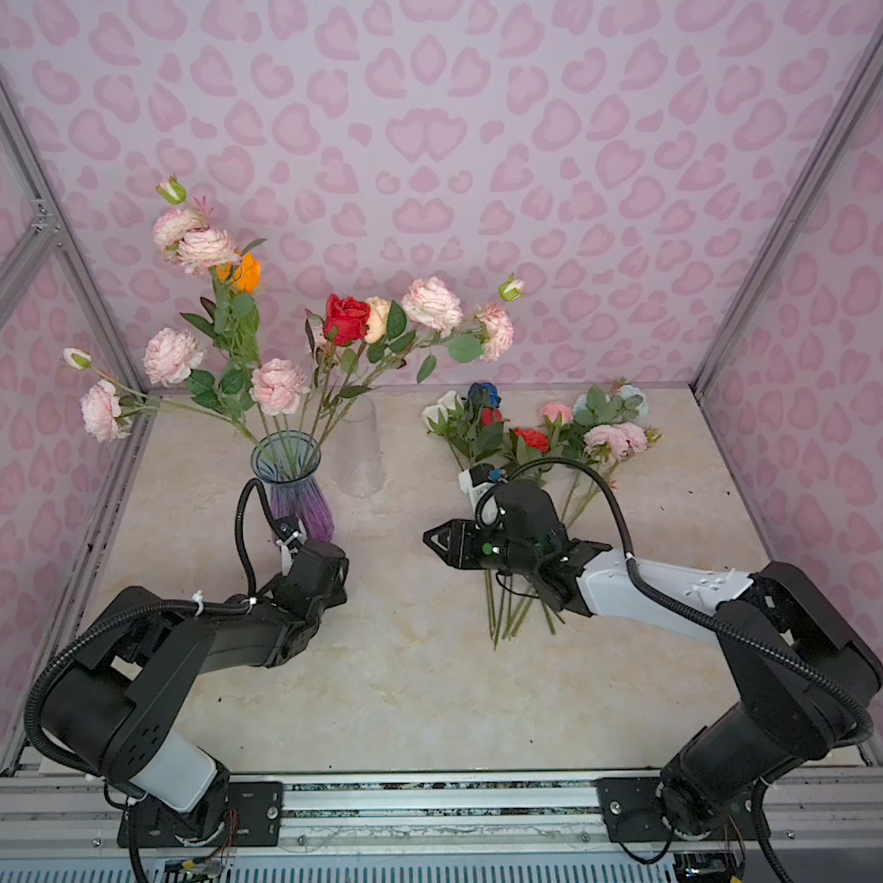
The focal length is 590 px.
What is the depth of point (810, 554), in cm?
97.9
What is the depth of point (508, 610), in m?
0.92
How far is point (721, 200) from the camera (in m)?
0.96
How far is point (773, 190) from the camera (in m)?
0.95
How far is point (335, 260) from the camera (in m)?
1.04
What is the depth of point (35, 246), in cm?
88.7
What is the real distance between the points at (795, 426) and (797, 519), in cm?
16.0
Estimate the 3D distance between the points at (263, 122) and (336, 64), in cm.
13.5
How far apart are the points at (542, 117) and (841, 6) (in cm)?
38.7
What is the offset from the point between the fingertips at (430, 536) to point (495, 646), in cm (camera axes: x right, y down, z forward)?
9.7, 16.6, -0.3
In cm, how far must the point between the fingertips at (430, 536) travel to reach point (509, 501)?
21.0
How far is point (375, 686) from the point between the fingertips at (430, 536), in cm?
22.9
